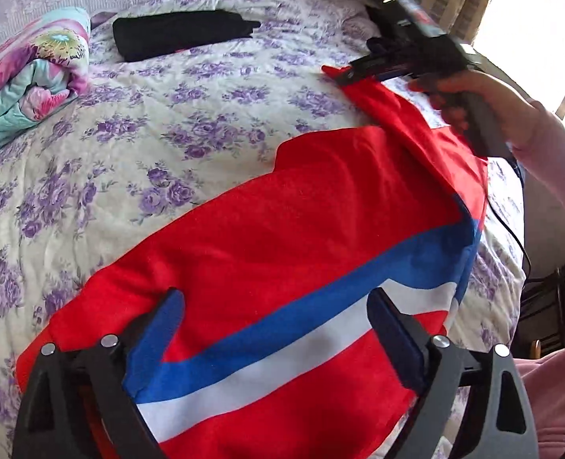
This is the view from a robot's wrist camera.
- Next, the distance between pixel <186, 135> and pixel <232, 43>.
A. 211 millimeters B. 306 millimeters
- B. 306 millimeters
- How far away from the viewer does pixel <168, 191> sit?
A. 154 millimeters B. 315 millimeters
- A. 154 millimeters
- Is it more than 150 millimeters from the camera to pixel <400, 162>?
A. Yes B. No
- A. Yes
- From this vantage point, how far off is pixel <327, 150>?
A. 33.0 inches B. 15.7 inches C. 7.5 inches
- C. 7.5 inches
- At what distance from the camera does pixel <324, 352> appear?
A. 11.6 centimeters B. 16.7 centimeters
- A. 11.6 centimeters
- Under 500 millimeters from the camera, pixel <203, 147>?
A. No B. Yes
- B. Yes
